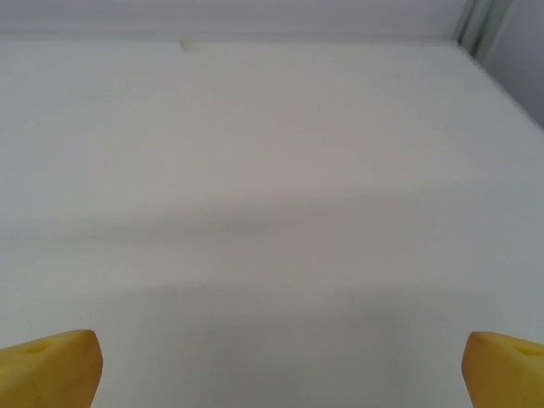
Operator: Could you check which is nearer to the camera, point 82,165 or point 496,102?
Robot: point 82,165
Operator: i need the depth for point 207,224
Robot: approx. 9.9 inches
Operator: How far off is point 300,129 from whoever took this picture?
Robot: approx. 12.9 inches
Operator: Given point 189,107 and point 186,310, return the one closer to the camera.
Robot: point 186,310
